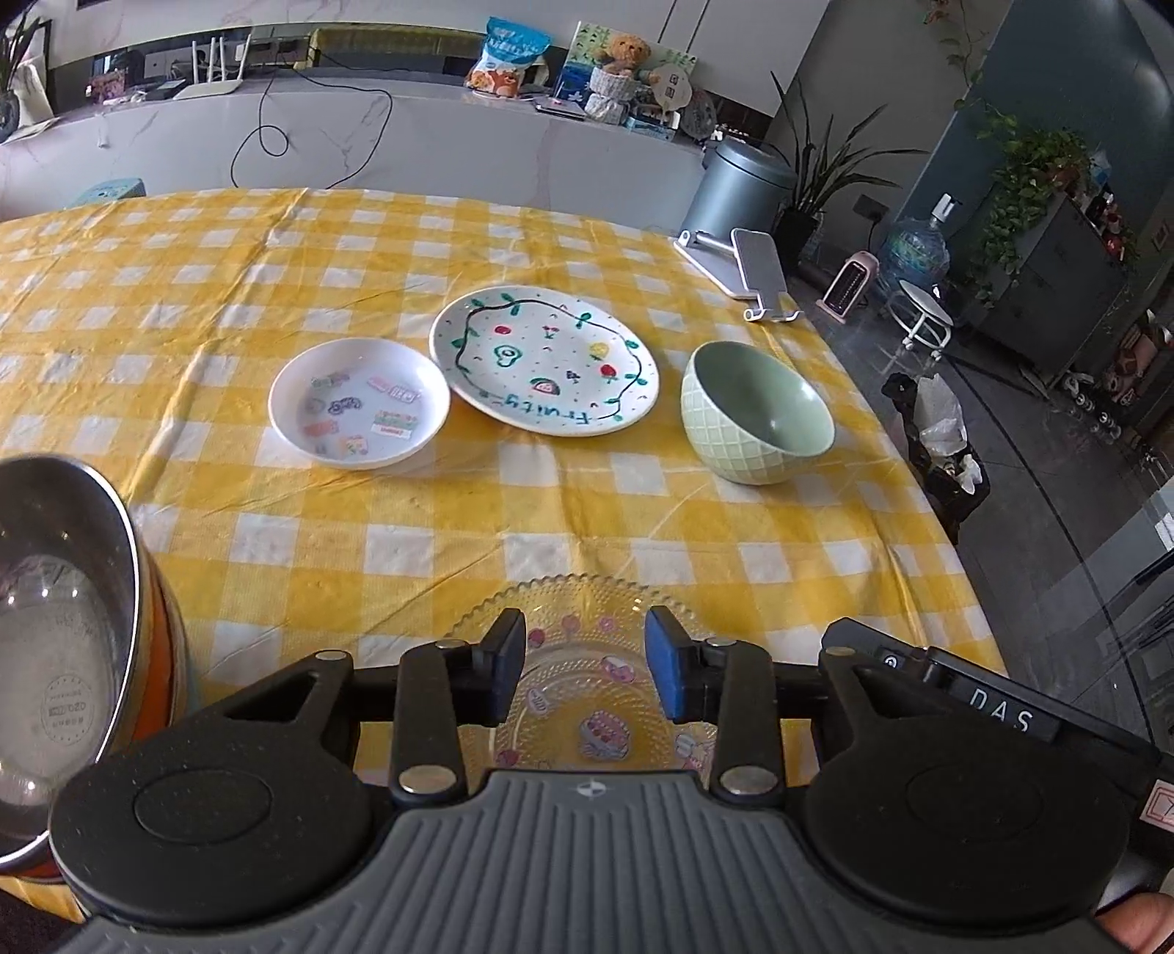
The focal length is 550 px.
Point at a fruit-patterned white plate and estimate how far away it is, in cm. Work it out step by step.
Pixel: (540, 359)
Edges: (435, 321), (655, 402)
Size in the image = √((655 - 435)² + (402 - 321)²) = 234 px
Physical size ≈ 14.9 cm
Distance from the camera = focal length × physical size / size in the image = 550 × 14.9 / 234 = 35.0 cm
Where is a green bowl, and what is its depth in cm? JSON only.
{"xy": [752, 385], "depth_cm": 34.9}
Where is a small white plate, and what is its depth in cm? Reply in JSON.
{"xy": [352, 402], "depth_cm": 27.8}
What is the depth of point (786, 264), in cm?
177.1
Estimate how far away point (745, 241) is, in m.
0.483
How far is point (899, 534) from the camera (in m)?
0.357
